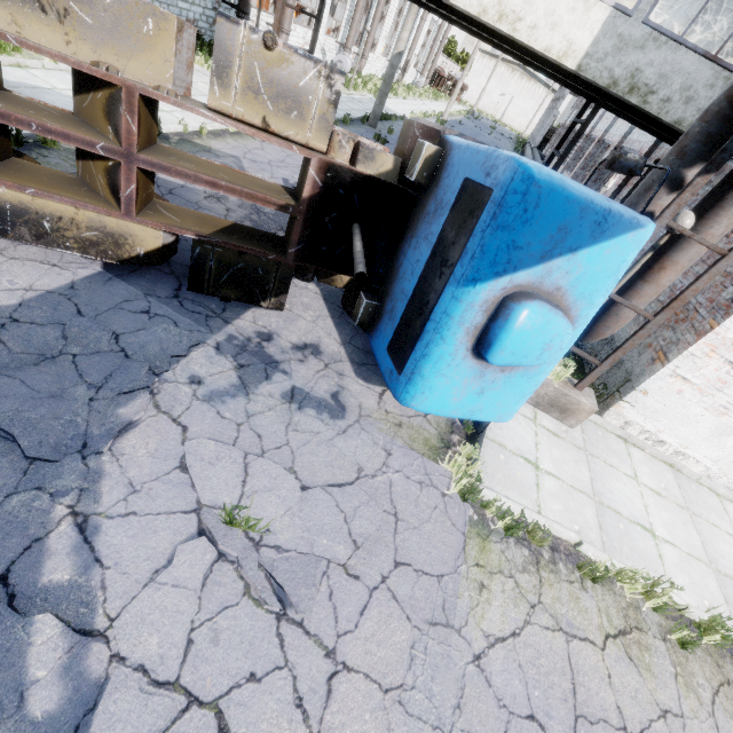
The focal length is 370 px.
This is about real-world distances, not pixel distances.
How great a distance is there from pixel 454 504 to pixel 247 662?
2659 mm

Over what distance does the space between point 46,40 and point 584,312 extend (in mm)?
6078

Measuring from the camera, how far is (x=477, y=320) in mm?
3779

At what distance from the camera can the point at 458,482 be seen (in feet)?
15.1

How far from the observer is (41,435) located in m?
3.21

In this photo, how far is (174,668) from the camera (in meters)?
2.57

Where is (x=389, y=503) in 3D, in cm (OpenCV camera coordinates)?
(27, 154, 414)

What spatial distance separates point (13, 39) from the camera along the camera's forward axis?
3.34m

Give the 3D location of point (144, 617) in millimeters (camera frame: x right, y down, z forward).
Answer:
(-1618, 1835, 2676)

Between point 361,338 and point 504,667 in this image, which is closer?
point 504,667

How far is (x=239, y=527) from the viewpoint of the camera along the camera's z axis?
10.9 ft

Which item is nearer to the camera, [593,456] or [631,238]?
[631,238]

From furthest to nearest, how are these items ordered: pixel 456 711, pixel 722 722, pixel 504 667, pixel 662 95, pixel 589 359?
pixel 662 95 > pixel 589 359 > pixel 722 722 > pixel 504 667 > pixel 456 711

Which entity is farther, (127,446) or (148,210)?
(148,210)

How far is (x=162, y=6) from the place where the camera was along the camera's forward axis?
49.3ft

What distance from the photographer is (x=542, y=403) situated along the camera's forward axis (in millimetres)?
6543

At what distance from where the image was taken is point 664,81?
7211 millimetres

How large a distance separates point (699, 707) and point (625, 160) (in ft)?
19.0

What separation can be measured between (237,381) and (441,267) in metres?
2.98

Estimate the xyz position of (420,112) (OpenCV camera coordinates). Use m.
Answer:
(4.34, -20.25, 29.25)

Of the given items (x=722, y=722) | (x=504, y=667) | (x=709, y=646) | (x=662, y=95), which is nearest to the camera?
(x=504, y=667)

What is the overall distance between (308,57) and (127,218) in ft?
9.05

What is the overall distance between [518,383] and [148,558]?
4141 millimetres
